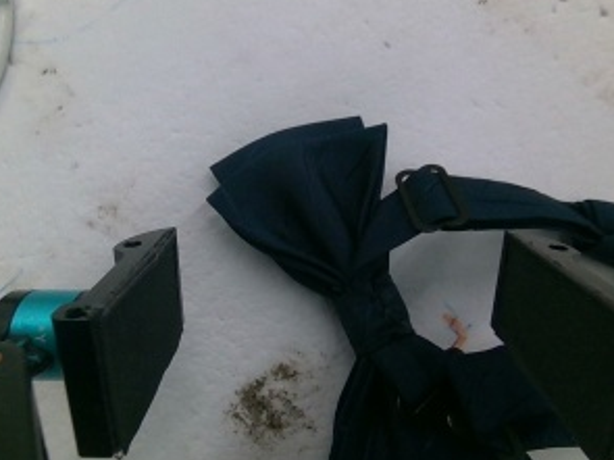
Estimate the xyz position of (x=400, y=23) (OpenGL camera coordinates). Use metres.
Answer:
(0.031, 0.068, -0.150)

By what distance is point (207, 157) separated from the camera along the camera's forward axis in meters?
0.14

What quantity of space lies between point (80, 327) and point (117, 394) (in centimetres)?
1.2

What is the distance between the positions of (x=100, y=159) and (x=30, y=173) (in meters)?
0.02

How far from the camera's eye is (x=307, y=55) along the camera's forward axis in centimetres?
14.7

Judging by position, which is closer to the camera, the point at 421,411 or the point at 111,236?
the point at 421,411

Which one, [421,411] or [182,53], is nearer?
[421,411]

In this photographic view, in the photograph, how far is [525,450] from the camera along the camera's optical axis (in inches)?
3.54

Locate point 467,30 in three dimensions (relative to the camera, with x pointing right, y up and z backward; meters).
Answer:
(0.053, 0.066, -0.151)

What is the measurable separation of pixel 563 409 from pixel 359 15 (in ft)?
0.42

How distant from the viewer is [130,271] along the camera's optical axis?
0.259 ft

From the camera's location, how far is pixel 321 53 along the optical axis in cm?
14.7

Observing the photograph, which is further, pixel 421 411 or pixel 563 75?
pixel 563 75

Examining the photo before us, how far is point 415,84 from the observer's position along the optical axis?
0.477 feet

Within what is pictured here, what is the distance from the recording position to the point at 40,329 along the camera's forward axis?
70 millimetres

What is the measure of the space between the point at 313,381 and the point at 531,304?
0.206 ft

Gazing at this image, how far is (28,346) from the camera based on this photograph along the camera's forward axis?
0.07 m

